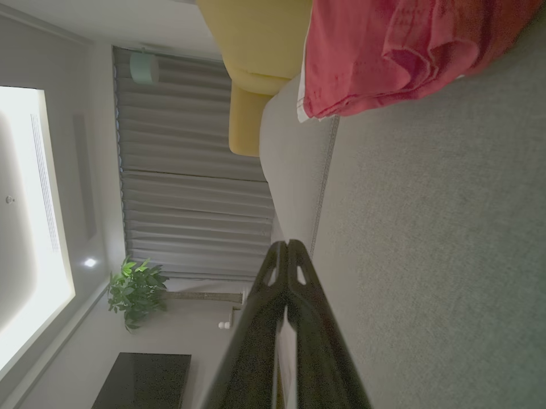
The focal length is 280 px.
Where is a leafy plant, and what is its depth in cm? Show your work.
Position in the image: (136, 290)
Edge pixels: (114, 311), (161, 269)
Span in pixels = sqrt((161 - 114)**2 + (311 - 269)**2) = 63 px
Real span ~ 75.1 cm
Depth = focal length * real span / span in pixels = 280 * 75.1 / 63 = 333.8 cm
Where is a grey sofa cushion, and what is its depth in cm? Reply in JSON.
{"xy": [300, 166], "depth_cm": 68.6}
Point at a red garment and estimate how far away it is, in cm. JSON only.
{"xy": [391, 47], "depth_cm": 12.7}
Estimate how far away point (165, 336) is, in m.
3.161
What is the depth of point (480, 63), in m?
0.130
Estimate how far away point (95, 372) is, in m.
2.614
